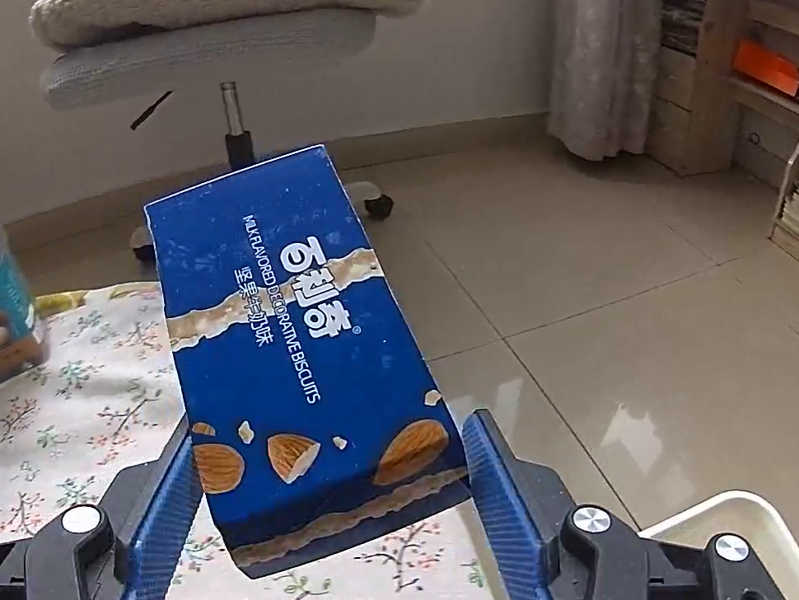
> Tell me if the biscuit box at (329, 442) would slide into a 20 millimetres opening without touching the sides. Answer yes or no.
no
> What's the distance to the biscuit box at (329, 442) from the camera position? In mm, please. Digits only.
101
